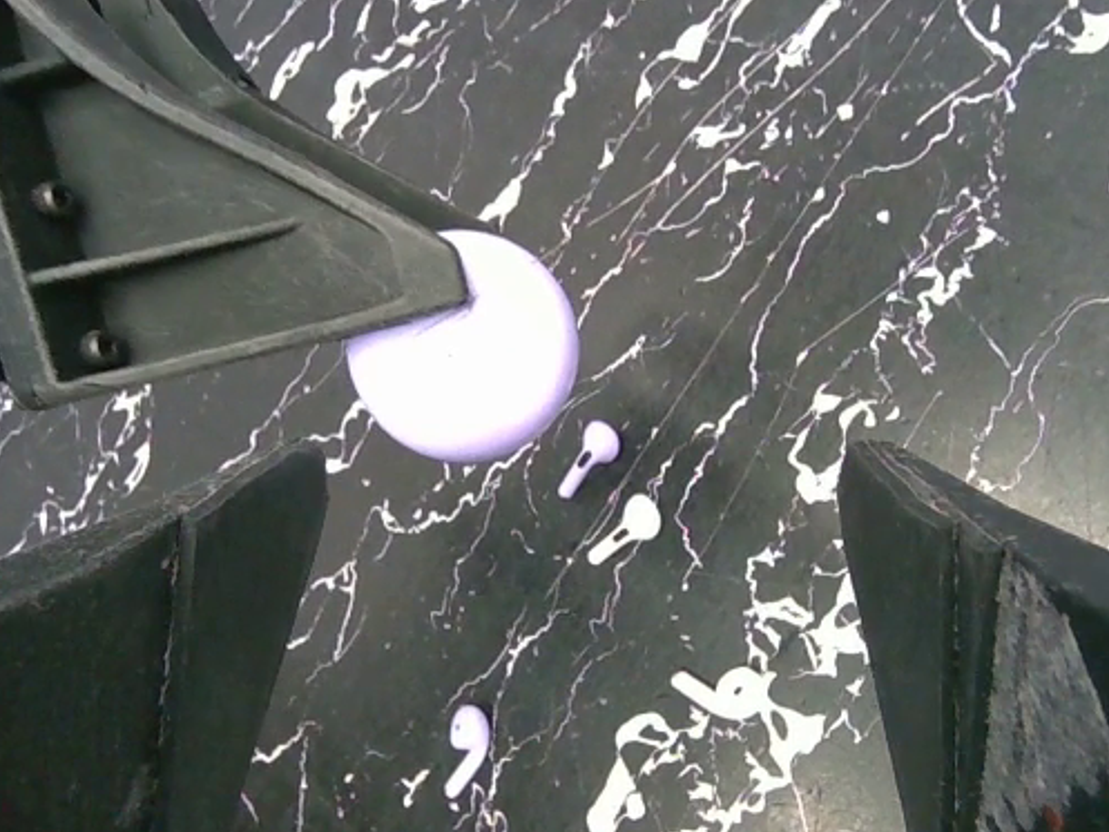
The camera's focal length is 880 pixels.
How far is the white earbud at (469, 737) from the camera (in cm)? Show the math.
Actual size ~ 3.0 cm
Edge pixels: (465, 787), (473, 705)
Apparent size = sqrt((473 - 465)**2 + (787 - 705)**2) = 82 px
Distance from the camera = focal length * actual size / apparent size = 880 * 3.0 / 82 = 32.2 cm
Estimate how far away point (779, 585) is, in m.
0.31
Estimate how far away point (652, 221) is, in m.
0.37
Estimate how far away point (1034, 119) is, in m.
0.32
